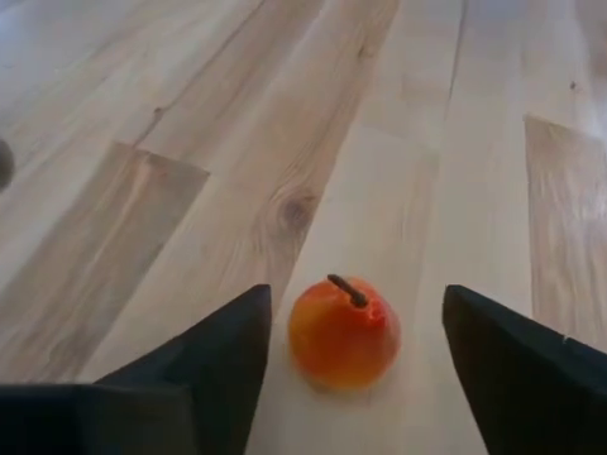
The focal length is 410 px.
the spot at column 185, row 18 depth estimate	9.2 in
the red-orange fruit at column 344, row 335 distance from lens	4.2 in
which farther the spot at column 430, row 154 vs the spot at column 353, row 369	The spot at column 430, row 154
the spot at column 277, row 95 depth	8.1 in
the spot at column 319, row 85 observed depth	8.5 in
